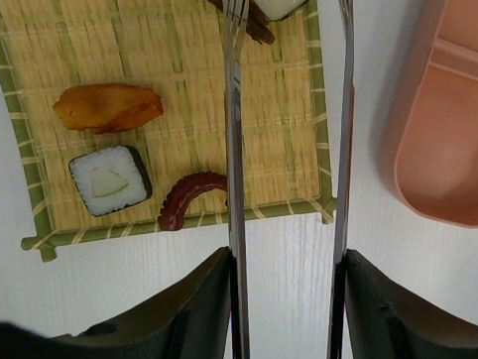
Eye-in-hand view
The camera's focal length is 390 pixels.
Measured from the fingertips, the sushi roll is 161 mm away.
